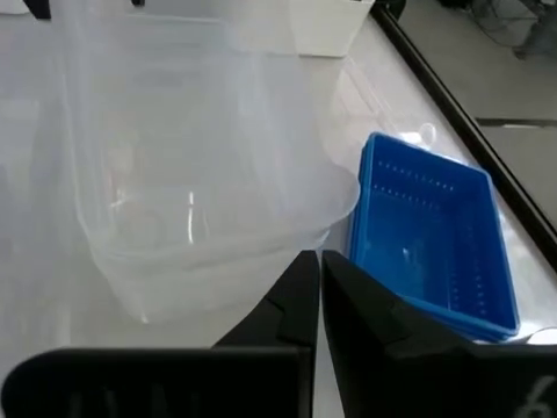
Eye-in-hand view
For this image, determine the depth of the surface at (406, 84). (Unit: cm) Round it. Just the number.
52
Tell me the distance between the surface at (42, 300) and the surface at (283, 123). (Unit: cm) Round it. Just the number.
27
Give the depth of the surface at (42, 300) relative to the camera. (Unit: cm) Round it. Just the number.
25
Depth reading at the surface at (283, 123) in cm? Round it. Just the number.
41
